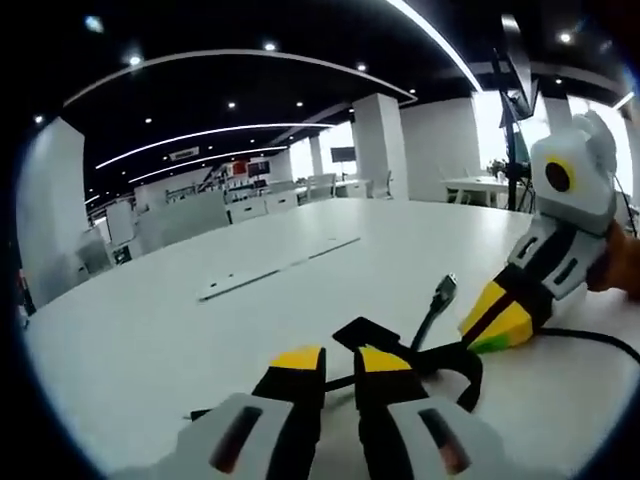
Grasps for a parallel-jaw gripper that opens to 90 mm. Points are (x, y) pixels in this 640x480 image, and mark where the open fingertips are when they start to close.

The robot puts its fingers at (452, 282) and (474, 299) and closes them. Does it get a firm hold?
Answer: No

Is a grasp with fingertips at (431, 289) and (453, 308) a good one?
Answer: Yes

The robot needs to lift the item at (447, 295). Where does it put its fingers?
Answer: [[425, 296], [459, 305]]

